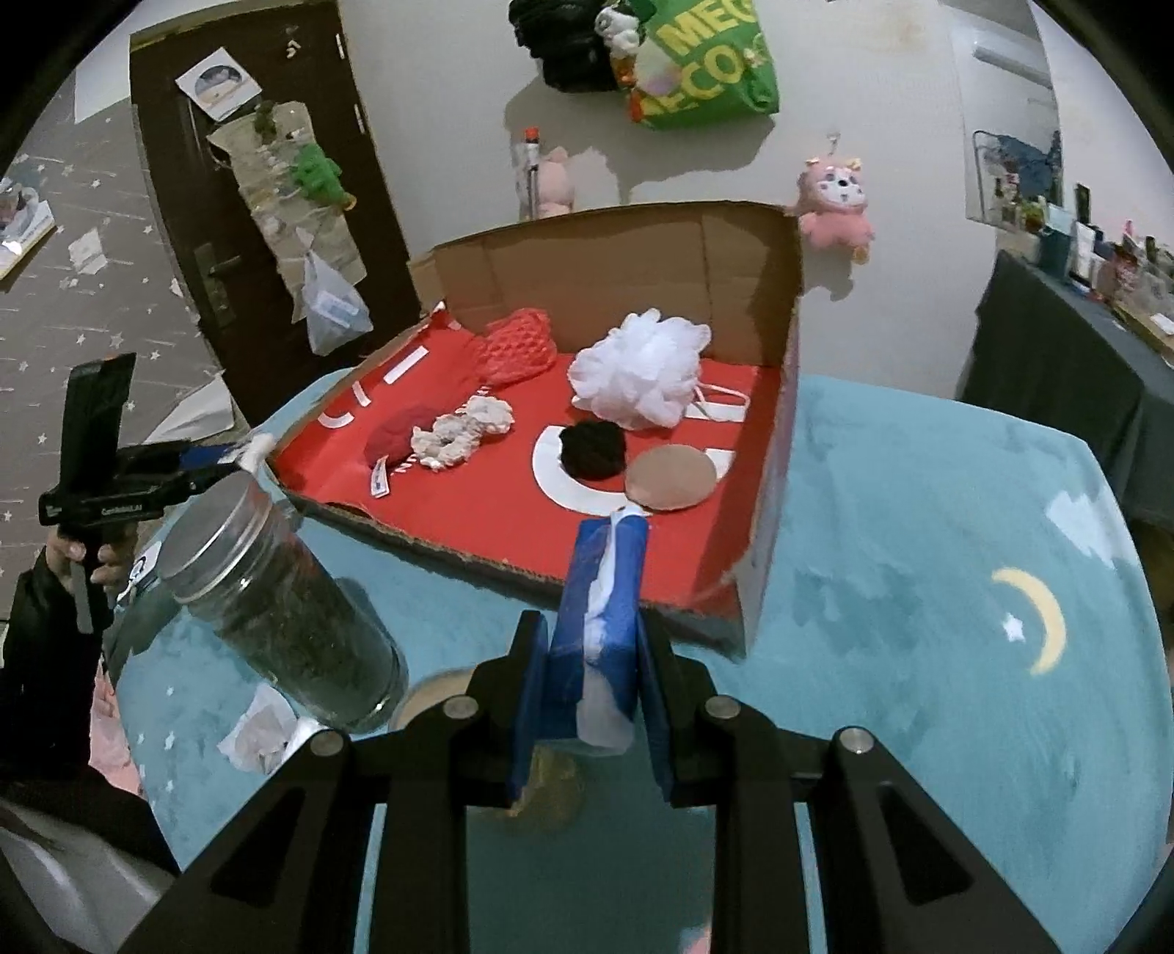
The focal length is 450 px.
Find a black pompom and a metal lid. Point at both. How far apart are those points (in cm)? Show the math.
Black pompom: pixel (593, 448), depth: about 26.2 cm
Metal lid: pixel (221, 521), depth: about 11.2 cm
Gap across the image: about 12.9 cm
Depth gap = 26.2 - 11.2 = 15.0 cm
Straight-line distance = sqrt(gap across the image^2 + depth gap^2) = sqrt(12.9^2 + 15.0^2) = 19.8 cm
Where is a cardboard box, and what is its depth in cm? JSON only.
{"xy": [723, 266], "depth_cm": 29.4}
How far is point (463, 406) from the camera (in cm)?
39.1
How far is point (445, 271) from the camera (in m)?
0.404
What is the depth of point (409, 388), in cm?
39.2
